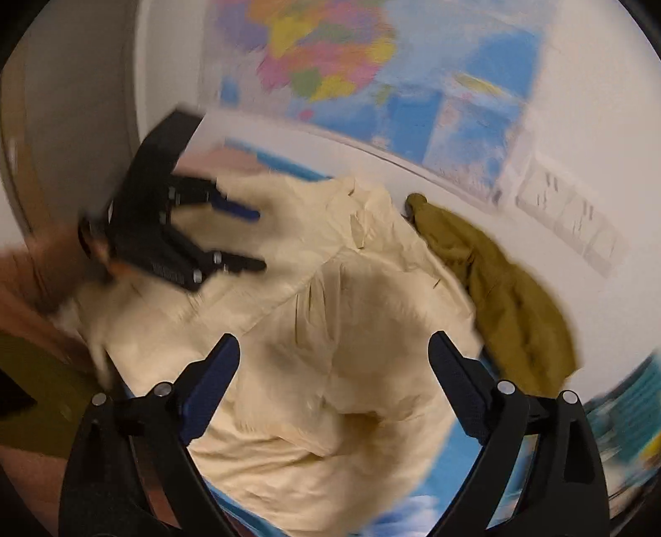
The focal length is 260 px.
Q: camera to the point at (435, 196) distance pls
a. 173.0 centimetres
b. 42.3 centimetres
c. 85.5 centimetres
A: b
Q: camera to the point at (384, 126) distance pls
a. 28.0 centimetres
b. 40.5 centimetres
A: b
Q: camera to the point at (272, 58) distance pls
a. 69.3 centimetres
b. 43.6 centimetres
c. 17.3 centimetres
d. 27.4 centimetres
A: b
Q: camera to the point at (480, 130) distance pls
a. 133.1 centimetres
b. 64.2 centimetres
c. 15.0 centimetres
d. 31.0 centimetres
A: d
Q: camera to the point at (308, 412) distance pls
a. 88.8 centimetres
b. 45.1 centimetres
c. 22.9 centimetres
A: c
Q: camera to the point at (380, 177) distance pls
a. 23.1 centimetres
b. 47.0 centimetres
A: b
